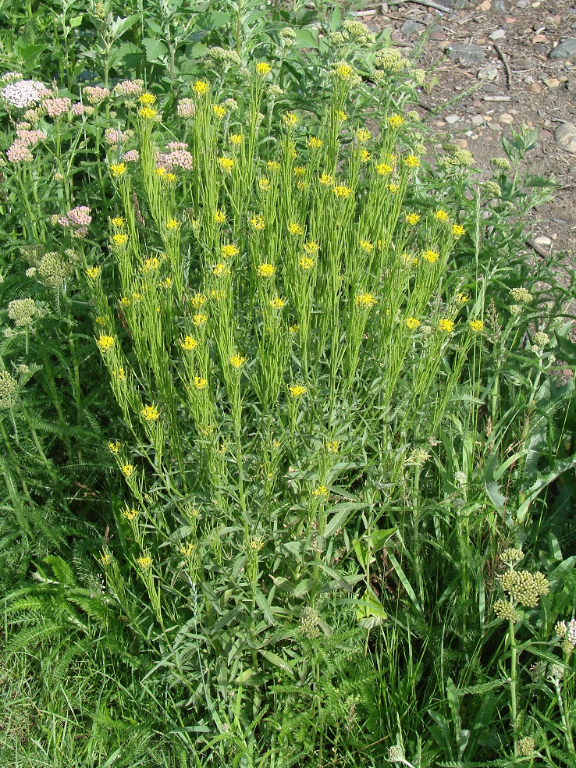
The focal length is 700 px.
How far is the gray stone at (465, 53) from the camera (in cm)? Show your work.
Opposite edges: (446, 53), (484, 55)
True span ≈ 28.8 cm
Span in the image = √((484 - 446)² + (55 - 53)²) = 38 px
Distance from the camera = focal length × true span / span in the image = 700 × 28.8 / 38 = 530.5 cm
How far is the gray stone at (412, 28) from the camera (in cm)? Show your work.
Opposite edges: (400, 27), (425, 27)
True span ≈ 19.2 cm
Span in the image = 425 - 400 = 25 px
Distance from the camera = focal length × true span / span in the image = 700 × 19.2 / 25 = 537.6 cm
